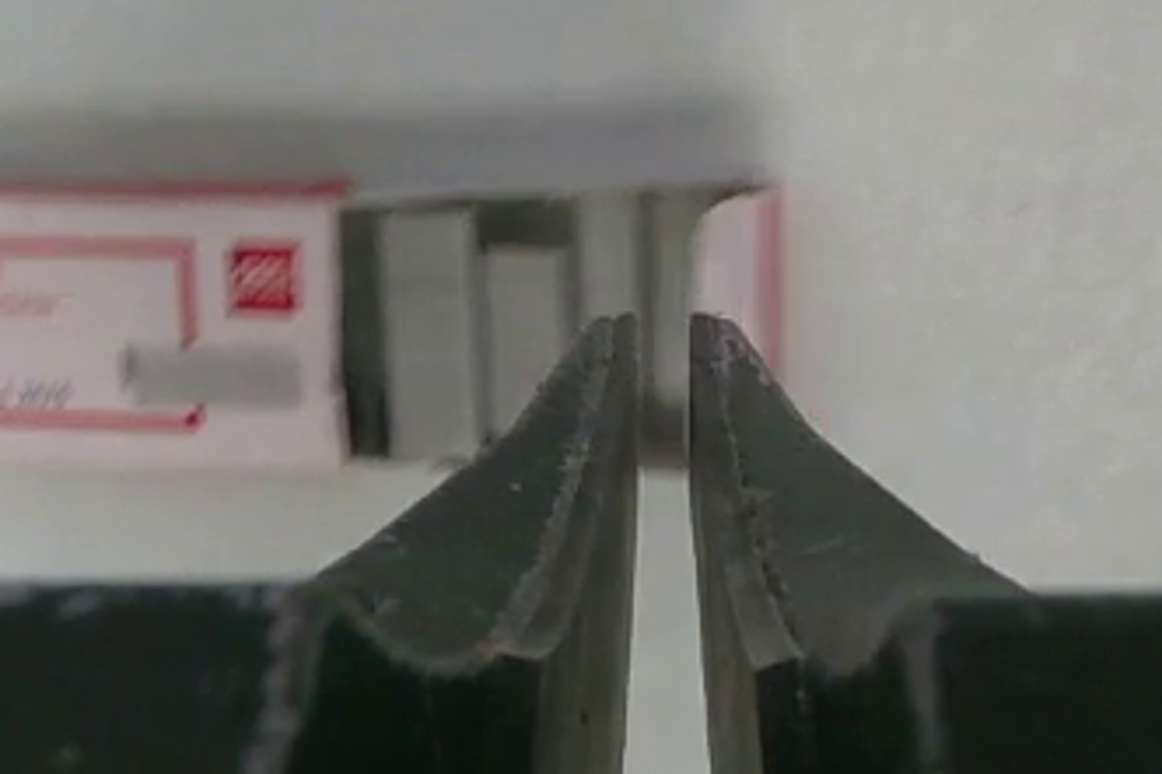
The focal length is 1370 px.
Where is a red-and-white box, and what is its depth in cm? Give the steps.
Position in the image: (82, 323)
Endpoints: (109, 465), (114, 188)
Span in the image = √((114 - 109)² + (465 - 188)²) = 277 px
True span ≈ 3.9 cm
Distance from the camera = focal length · true span / span in the image = 1370 · 3.9 / 277 = 19.3 cm
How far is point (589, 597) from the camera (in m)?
0.084
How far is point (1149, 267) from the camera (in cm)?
18.2
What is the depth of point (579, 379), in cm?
12.0
